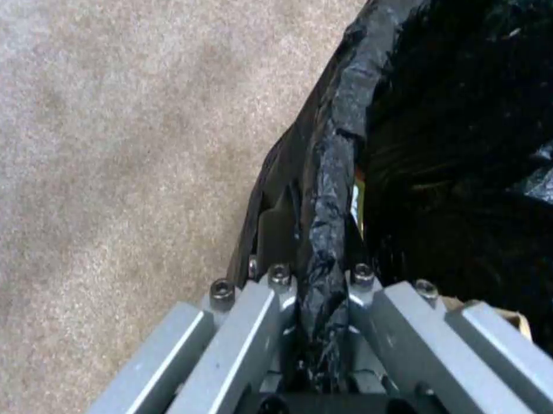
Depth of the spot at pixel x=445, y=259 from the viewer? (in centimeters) Around 22.9 cm.
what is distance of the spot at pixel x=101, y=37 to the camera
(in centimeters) Around 32.0 cm.
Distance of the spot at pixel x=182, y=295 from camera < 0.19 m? No.
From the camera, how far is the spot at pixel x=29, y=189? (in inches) Around 10.9 in.
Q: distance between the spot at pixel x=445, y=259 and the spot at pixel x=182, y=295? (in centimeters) Around 25.3 cm.
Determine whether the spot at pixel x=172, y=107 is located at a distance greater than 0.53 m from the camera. No.
